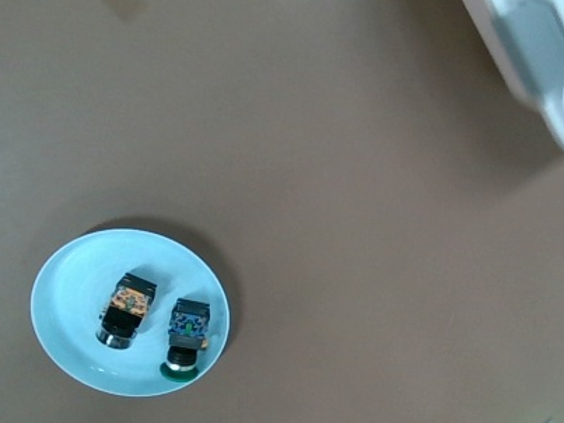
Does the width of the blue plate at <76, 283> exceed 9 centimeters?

yep

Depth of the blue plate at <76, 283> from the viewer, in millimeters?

~521 millimeters

